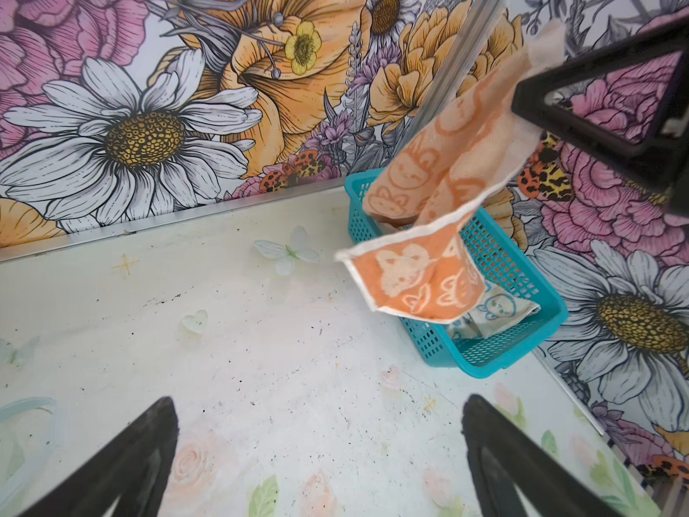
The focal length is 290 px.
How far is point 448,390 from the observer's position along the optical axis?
473 mm

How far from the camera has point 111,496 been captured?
6.4 centimetres

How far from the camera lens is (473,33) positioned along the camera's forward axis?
54.9 centimetres

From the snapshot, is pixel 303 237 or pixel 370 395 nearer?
pixel 370 395

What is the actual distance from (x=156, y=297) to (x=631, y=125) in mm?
720

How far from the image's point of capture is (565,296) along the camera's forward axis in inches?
22.79

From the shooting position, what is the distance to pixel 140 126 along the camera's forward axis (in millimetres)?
364

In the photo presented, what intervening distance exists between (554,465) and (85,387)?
1.435ft

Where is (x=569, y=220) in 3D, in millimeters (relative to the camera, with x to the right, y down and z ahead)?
(389, -63, 537)

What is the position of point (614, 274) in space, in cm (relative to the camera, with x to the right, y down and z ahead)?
(43.6, 2.3, 51.2)

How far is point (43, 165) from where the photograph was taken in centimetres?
33.4

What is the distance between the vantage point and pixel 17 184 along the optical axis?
332mm

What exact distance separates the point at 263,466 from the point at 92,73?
462 millimetres

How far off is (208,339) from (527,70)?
41.9 centimetres

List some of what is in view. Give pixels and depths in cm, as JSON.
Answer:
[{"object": "teal basket", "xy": [500, 357], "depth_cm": 40.2}]

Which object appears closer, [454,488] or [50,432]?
[50,432]

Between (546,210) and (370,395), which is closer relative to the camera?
(370,395)

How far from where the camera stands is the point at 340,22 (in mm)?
414
